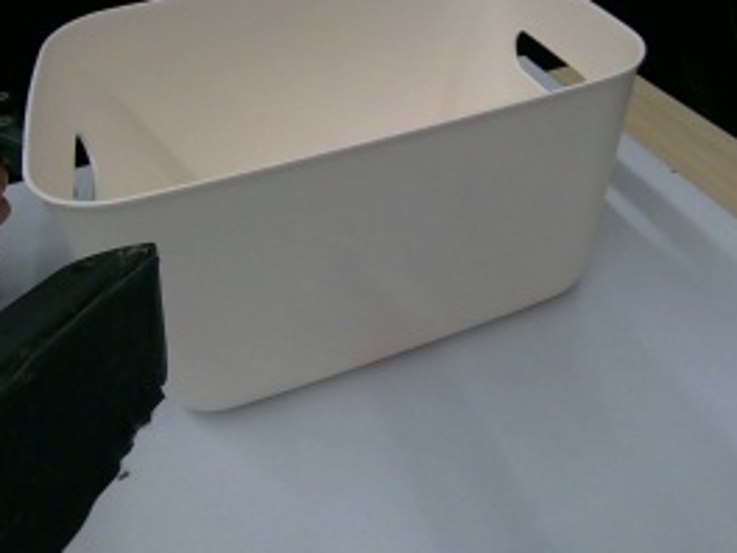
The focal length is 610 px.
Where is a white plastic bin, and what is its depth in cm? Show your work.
Position in the image: (355, 174)
Edge pixels: (66, 228), (620, 121)
Span in the image = sqrt((620 - 66)^2 + (228 - 121)^2) = 564 px
True span ≈ 22.5 cm
Depth = focal length * true span / span in the image = 610 * 22.5 / 564 = 24.3 cm
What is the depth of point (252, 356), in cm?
27.4
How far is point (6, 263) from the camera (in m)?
0.40
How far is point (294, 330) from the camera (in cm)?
27.3
